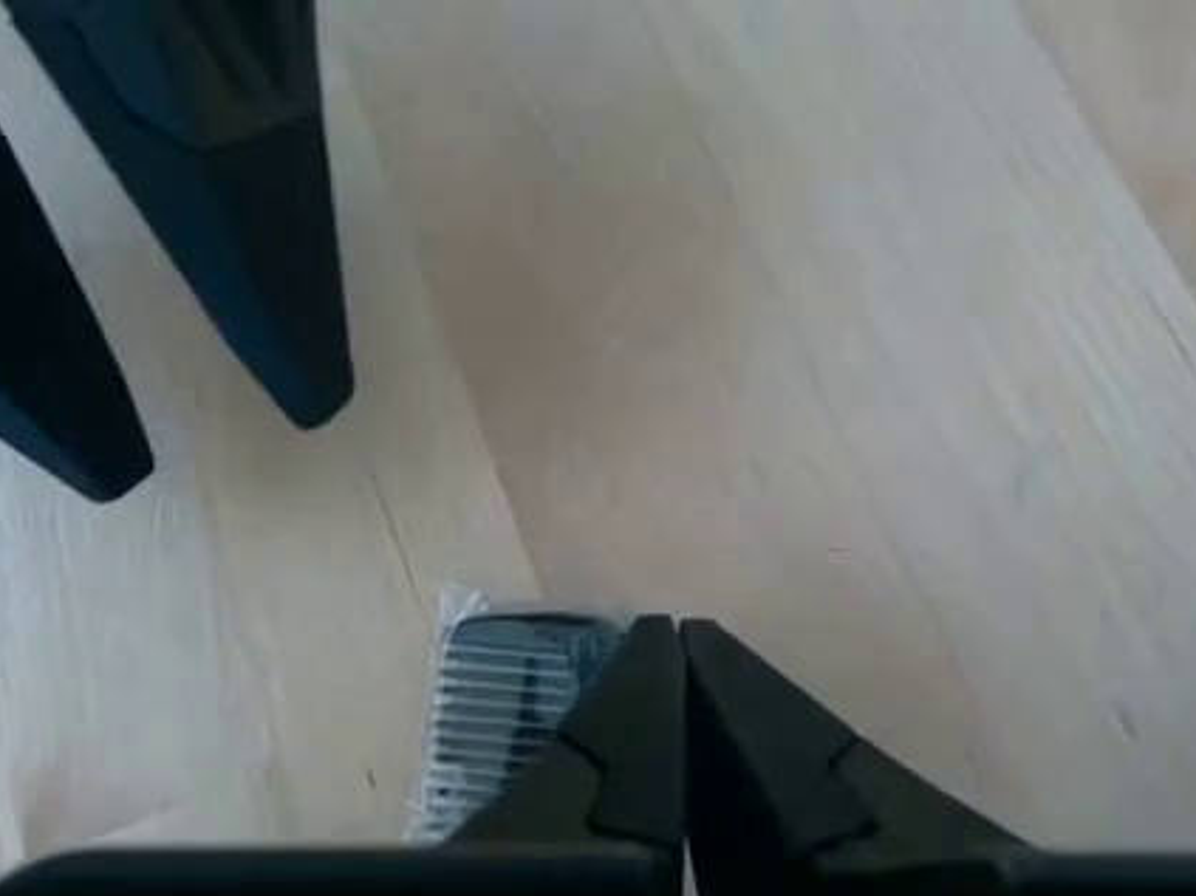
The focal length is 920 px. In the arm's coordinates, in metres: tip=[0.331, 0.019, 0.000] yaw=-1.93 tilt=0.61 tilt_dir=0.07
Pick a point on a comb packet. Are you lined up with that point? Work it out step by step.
Comb packet: pixel (504, 693)
Going straight down, the gripper lands at: (705, 661)
Error right in the image ≈ -0.028 m
Error up in the image ≈ -0.004 m
Image right, in the arm's axes = (cos(yaw), sin(yaw)) = (cos(-1.93), sin(-1.93)) = (-0.352, -0.936)
Image up, in the arm's axes = (-sin(yaw), cos(yaw)) = (0.936, -0.352)
Move = error right · image right + error up · image up = -0.028 · (-0.352, -0.936) + (-0.004) · (0.936, -0.352) = (0.006, 0.028) m
Goal = tip + move = (0.331, 0.019) + (0.006, 0.028) = (0.337, 0.047) m
Distance to move = √(0.006² + 0.028²) = 0.029 m
Lined up (within 0.02 m)? 0.029 ≥ 0.02, so no
